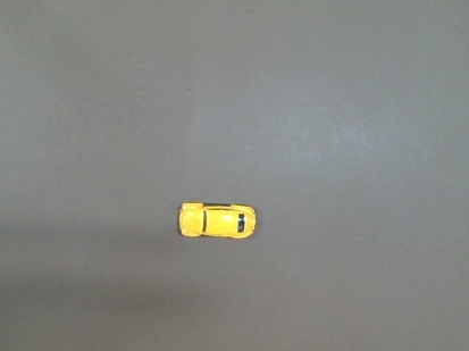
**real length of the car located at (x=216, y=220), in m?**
My estimate is 0.104 meters.

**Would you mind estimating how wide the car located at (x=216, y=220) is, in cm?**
4.3 centimeters or so.

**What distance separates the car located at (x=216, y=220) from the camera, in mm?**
It's 587 millimeters away.

